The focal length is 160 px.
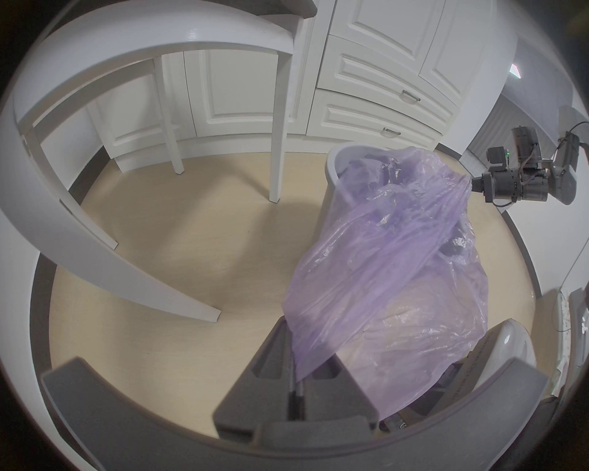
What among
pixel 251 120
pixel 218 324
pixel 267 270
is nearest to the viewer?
pixel 218 324

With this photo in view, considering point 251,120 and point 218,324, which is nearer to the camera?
point 218,324

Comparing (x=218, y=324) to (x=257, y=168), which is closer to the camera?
(x=218, y=324)

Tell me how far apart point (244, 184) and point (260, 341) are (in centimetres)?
42.4

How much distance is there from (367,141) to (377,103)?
0.181 m

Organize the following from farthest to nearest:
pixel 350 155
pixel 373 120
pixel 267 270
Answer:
pixel 373 120, pixel 267 270, pixel 350 155

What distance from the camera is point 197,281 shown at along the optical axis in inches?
11.81

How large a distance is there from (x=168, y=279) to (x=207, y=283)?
9.6cm

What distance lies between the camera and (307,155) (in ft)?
2.027

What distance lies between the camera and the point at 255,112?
1.437 feet

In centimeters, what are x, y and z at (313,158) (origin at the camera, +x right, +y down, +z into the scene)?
(8.1, -32.0, 61.4)

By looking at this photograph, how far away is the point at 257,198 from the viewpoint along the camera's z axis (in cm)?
44.5

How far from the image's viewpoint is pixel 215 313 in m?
0.254

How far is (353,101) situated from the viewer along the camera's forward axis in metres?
0.446

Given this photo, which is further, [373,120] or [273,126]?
[373,120]

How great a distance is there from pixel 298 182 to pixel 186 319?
487mm

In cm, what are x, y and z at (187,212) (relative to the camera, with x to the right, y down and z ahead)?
(-29.5, -6.5, 38.7)

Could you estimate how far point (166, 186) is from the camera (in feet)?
1.398

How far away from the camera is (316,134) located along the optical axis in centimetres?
55.2

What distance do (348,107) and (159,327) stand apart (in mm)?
844

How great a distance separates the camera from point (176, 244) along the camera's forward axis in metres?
0.334

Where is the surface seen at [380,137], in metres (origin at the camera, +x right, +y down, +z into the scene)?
(0.391, -0.445, 0.591)

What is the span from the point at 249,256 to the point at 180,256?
0.547 ft
